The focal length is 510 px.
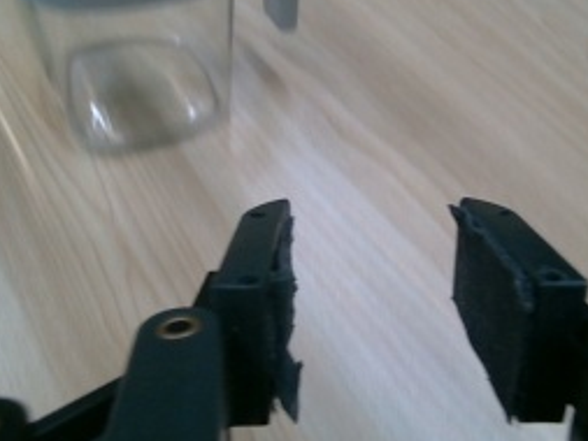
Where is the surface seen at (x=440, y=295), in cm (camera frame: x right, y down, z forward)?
(5.8, 3.0, 19.8)

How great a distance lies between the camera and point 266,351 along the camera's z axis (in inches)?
2.93

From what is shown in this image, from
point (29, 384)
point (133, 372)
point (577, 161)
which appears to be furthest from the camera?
point (577, 161)

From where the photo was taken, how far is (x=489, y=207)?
92 mm

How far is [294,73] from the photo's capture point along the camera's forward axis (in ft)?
0.848

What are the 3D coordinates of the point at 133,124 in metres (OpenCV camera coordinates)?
(-0.069, -0.042, 0.223)

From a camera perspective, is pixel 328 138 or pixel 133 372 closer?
pixel 133 372

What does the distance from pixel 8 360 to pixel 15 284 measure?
2.7cm

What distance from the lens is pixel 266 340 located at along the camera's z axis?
2.91 inches

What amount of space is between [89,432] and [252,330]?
0.024 meters

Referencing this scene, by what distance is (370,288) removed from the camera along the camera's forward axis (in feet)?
0.642

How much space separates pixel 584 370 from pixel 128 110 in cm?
20.5

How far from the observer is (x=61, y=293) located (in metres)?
0.180

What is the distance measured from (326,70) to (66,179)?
13.7 centimetres

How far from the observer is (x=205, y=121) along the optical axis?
233mm

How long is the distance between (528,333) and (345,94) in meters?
0.203

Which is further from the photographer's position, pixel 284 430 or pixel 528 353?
pixel 284 430

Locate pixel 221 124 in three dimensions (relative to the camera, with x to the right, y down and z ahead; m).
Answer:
(-0.033, -0.044, 0.234)

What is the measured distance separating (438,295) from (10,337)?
0.494 feet

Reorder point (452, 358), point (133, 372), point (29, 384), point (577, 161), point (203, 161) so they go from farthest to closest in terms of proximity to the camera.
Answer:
point (577, 161), point (203, 161), point (452, 358), point (29, 384), point (133, 372)

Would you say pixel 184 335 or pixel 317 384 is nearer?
pixel 184 335

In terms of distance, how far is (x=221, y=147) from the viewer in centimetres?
22.6

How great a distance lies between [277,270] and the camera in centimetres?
8.2
